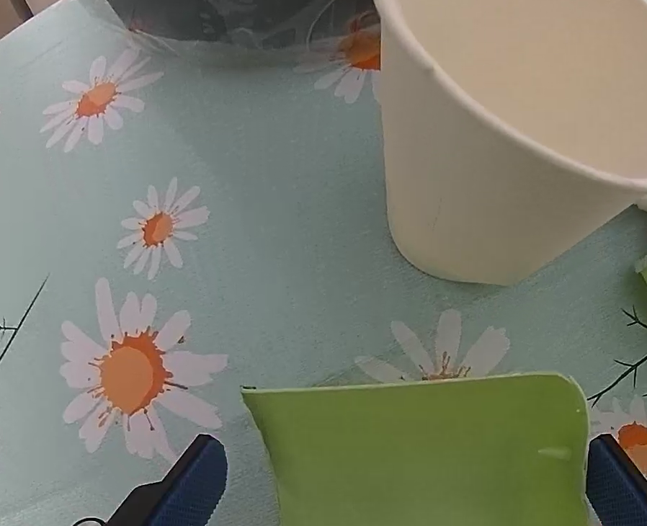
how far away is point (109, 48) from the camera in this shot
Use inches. 8.0 in
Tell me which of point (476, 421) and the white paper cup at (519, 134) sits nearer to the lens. The white paper cup at (519, 134)
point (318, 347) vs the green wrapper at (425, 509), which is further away Point (318, 347)
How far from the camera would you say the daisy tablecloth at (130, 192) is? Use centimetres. 16.5 cm
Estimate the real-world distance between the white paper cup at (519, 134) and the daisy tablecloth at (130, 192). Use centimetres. 15.0 cm
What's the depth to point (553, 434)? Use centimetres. 9.5 cm
